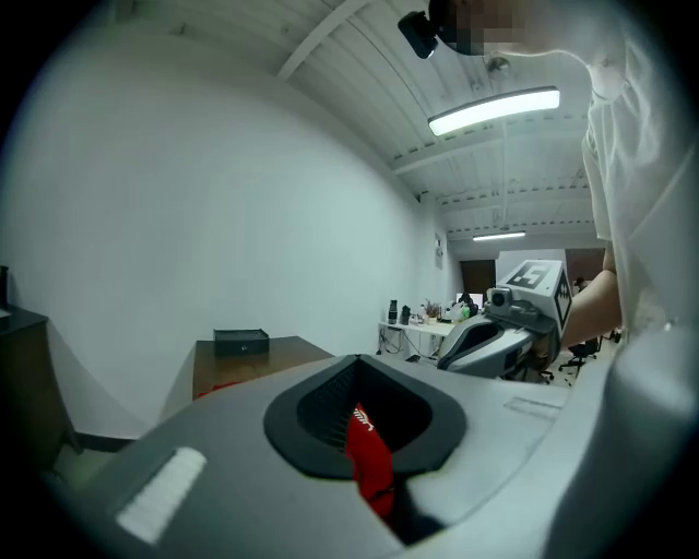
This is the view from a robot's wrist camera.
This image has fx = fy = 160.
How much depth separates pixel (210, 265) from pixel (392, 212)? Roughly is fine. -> 1.2 m
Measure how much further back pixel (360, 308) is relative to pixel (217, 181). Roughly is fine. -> 0.8 m
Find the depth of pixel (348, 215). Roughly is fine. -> 1.4 m
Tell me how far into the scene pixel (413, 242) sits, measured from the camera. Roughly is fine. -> 2.3 m
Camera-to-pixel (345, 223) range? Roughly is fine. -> 1.3 m
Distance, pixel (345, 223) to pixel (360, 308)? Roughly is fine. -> 0.8 m
